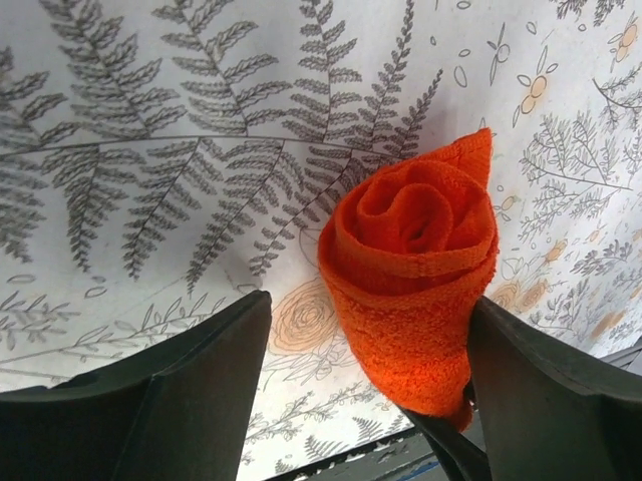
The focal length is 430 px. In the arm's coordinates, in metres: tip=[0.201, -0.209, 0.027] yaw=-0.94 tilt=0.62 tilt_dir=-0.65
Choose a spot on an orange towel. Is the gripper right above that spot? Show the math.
Orange towel: pixel (407, 245)
Going straight down, the gripper lands at: (365, 301)
Error right in the image ≈ 0.010 m
Error up in the image ≈ 0.027 m
Image right, in the arm's axes = (cos(yaw), sin(yaw)) = (cos(-0.94), sin(-0.94)) = (0.590, -0.808)
Image up, in the arm's axes = (-sin(yaw), cos(yaw)) = (0.808, 0.590)
Move = error right × image right + error up × image up = 0.010 × (0.590, -0.808) + 0.027 × (0.808, 0.590) = (0.028, 0.008) m
Target = tip + move = (0.201, -0.209) + (0.028, 0.008) = (0.229, -0.201) m
Length of the move = √(0.028² + 0.008²) = 0.029 m
Lined up (within 0.02 m)? 0.029 ≥ 0.02, so no
